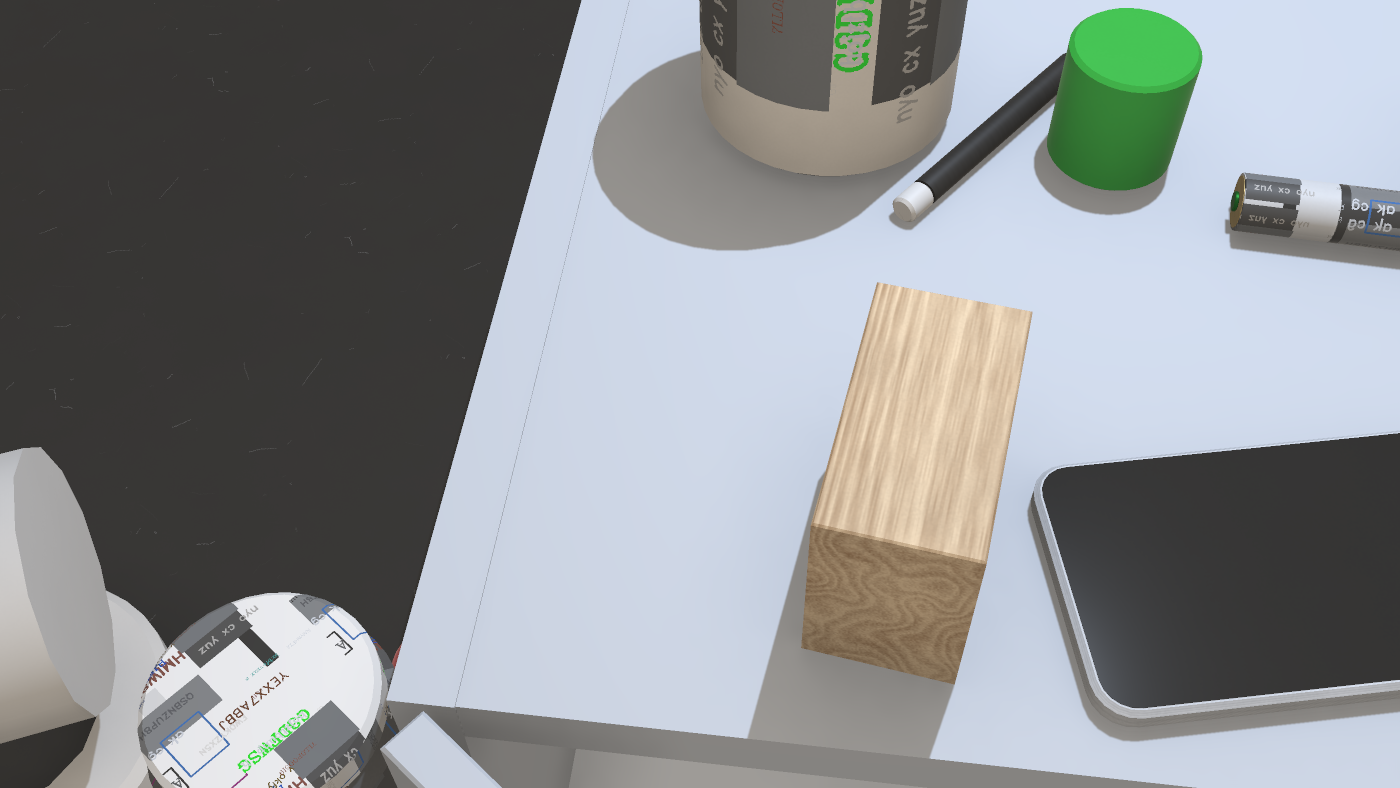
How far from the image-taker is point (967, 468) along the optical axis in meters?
0.34

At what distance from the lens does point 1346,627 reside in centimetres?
36.5

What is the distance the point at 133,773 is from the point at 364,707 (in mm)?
164

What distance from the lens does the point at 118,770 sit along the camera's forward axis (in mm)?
547

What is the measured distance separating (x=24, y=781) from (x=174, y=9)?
52.0 centimetres

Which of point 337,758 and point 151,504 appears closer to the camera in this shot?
point 337,758

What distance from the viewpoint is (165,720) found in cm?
43.7

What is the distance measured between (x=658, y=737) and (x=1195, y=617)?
0.14 m

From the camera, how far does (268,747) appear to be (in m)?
0.43

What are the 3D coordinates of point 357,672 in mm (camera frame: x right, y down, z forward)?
(-105, 86, 445)

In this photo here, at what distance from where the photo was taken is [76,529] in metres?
0.54

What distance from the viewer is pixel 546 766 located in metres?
0.51

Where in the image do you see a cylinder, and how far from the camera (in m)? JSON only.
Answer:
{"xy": [1122, 98], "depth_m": 0.442}

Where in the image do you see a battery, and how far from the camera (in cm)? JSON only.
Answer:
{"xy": [1316, 211], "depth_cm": 44.4}

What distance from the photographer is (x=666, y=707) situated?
1.195 feet

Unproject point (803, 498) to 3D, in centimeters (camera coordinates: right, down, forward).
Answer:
(2.9, 2.9, 40.2)

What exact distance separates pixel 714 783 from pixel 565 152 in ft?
0.81

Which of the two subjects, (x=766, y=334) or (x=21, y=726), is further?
(x=21, y=726)
